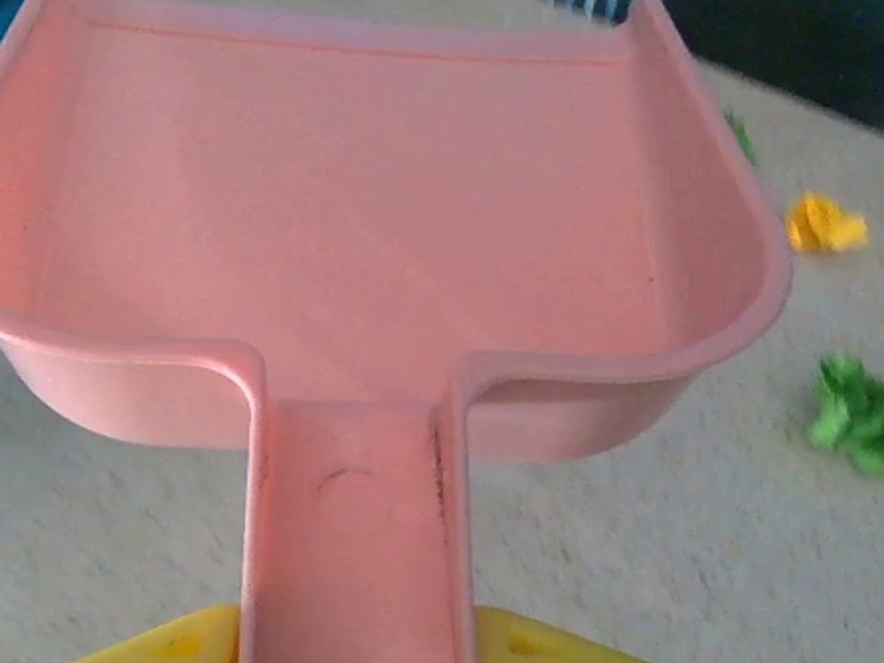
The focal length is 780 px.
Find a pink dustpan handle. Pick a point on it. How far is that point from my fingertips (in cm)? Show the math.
Where the fingertips would meet: at (354, 651), depth: about 9.3 cm
Pink dustpan handle: at (354, 638), depth: about 8.4 cm
Ahead = object depth - fingertip depth = 8.4 - 9.3 = -0.9 cm
Right of the fingertips: about 0.0 cm
Down from the fingertips: about -0.5 cm
Straight-line distance = sqrt(ahead^2 + right^2 + down^2) = sqrt((-0.9)^2 + 0.0^2 + (-0.5)^2) = 1.0 cm
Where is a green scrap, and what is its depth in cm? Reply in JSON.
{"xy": [875, 424], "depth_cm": 34.8}
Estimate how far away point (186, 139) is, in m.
0.17
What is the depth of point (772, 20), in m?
0.52
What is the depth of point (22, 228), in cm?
14.6
